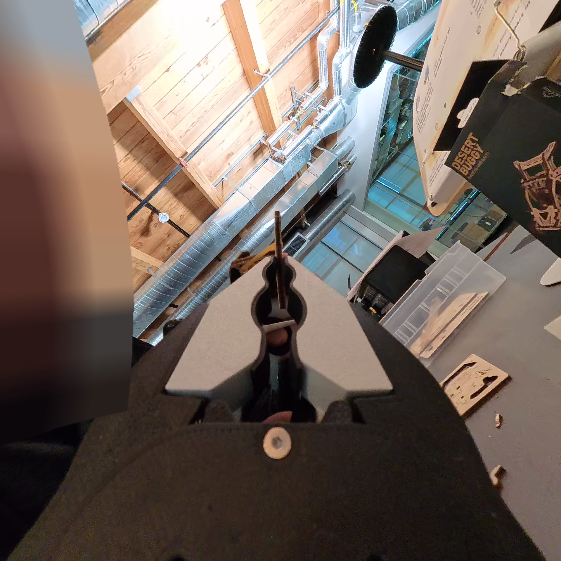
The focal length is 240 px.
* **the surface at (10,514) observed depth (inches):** 6.5
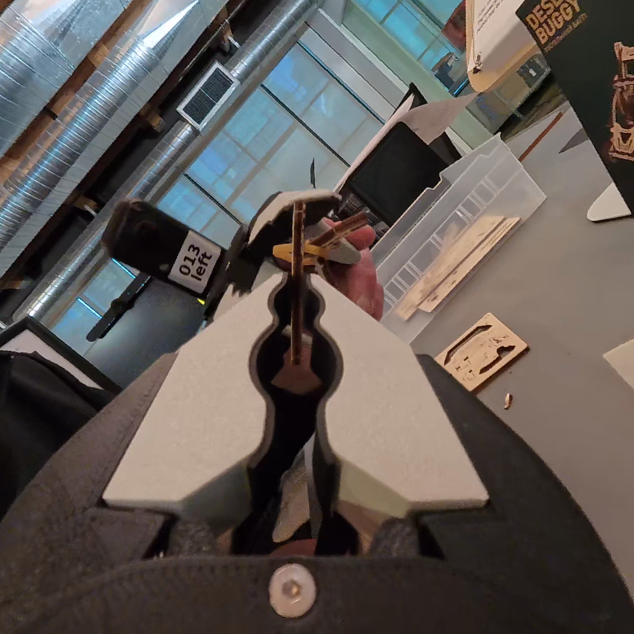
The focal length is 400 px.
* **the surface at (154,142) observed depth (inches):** 179.6
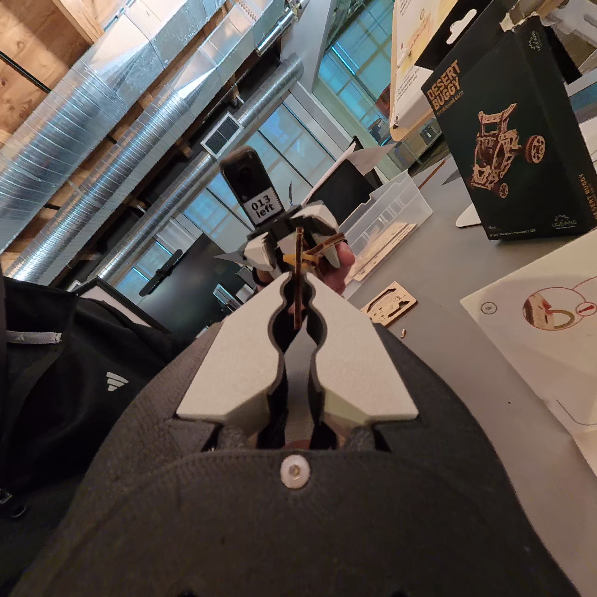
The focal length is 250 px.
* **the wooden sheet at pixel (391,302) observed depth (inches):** 14.5
